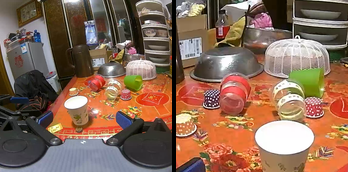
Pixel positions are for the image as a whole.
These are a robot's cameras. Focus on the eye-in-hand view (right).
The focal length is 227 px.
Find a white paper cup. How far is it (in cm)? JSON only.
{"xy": [284, 157], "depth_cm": 24.7}
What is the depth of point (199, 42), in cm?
81.1
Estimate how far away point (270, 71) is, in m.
0.721
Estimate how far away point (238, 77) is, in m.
0.499
